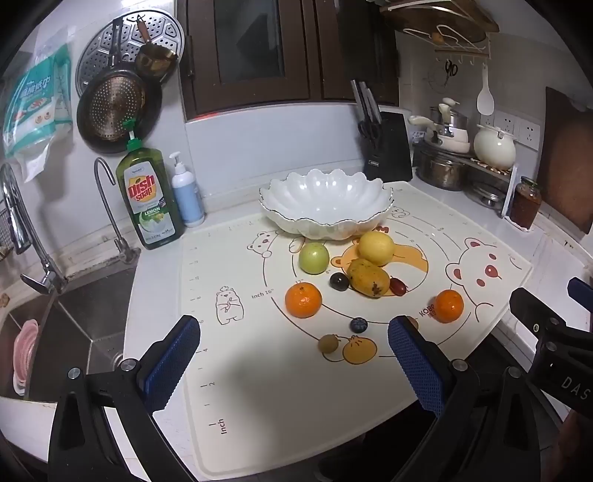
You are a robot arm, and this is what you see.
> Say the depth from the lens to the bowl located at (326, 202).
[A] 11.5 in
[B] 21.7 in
B
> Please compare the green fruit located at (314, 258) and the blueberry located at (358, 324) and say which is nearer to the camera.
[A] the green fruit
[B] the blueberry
B
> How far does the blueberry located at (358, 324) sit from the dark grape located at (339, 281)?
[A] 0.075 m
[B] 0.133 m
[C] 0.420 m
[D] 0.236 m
A
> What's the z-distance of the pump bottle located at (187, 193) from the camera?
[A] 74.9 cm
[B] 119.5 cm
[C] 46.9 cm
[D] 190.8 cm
C
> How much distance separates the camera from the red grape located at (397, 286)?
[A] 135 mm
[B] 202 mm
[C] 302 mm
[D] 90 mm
C
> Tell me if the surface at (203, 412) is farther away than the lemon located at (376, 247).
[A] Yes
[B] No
B
